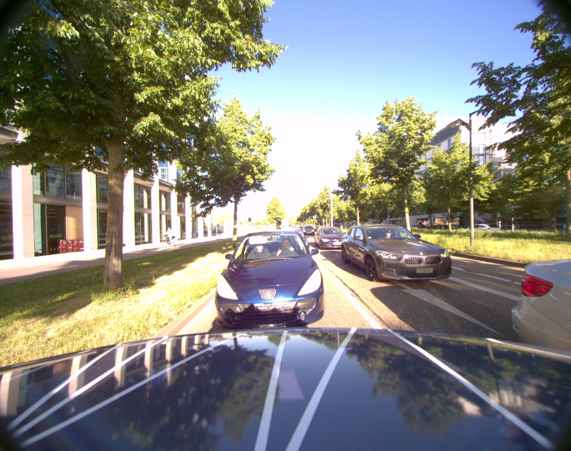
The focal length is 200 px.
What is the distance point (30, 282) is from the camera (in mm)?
6773

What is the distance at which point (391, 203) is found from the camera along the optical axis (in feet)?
117

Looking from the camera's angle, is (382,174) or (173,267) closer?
(173,267)

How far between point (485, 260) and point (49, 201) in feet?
81.2

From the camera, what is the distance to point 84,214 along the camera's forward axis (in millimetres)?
14664

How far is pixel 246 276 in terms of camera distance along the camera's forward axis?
328cm

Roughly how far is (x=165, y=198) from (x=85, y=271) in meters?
24.2

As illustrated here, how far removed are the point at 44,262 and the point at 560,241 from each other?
1184 inches

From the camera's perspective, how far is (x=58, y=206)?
47.3 ft

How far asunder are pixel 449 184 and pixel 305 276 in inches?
1100

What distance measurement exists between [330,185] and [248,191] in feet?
109

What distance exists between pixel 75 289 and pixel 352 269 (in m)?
8.66

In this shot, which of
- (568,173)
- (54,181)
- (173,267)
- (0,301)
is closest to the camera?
(0,301)

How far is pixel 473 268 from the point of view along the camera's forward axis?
706 centimetres

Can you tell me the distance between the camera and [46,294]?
17.4 feet

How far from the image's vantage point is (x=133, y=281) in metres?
6.42

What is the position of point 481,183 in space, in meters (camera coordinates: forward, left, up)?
(21.06, -20.50, 4.65)

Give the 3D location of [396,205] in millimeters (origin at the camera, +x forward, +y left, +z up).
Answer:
(37554, -20549, 4119)

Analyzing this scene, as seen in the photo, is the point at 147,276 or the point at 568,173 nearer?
the point at 147,276

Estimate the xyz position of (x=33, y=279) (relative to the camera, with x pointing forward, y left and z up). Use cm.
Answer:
(718, 908, -184)

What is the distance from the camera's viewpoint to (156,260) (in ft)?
33.3

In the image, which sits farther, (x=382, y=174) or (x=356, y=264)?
(x=382, y=174)

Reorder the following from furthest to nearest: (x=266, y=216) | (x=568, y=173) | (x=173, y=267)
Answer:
(x=266, y=216) → (x=568, y=173) → (x=173, y=267)
